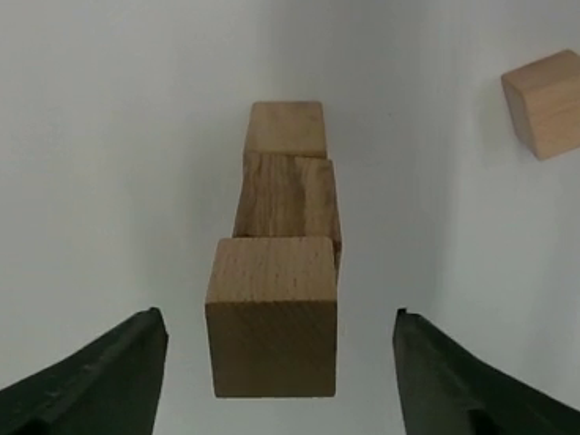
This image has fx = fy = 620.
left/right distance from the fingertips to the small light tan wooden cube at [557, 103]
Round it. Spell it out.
right by ten centimetres
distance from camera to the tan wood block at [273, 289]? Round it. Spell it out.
fourteen centimetres
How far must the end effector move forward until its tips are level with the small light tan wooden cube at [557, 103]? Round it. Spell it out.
eleven centimetres
